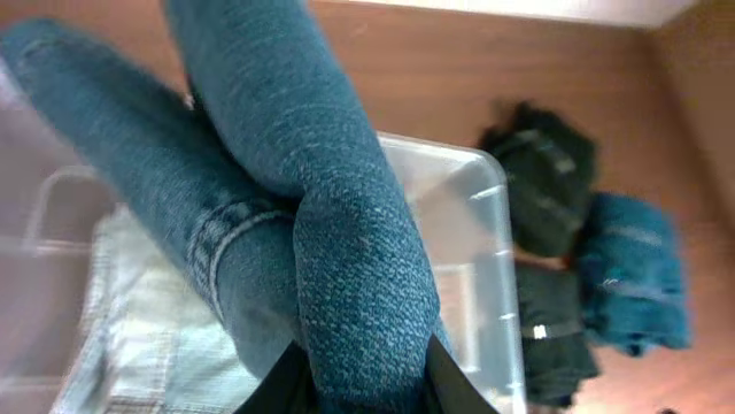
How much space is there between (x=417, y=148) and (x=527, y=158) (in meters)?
0.234

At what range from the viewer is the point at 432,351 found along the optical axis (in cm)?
7.4

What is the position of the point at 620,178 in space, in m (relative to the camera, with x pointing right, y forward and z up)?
(0.416, 0.610, 0.048)

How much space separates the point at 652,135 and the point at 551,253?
40.0 centimetres

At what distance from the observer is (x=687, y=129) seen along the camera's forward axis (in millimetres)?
728

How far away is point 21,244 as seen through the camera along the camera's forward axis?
305 millimetres

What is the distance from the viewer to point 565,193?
19.23 inches

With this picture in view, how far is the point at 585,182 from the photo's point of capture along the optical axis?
0.508 m

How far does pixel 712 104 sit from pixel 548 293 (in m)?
0.590

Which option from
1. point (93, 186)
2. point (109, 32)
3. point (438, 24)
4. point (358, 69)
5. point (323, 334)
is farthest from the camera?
point (438, 24)

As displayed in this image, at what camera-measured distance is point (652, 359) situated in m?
0.525

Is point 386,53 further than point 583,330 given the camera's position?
Yes

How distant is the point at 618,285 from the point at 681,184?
1.143 feet

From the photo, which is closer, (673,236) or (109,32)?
(109,32)

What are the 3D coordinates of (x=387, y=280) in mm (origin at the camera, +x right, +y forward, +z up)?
(4, 75, -15)

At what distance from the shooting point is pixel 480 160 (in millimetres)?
330

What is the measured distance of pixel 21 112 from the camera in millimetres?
331
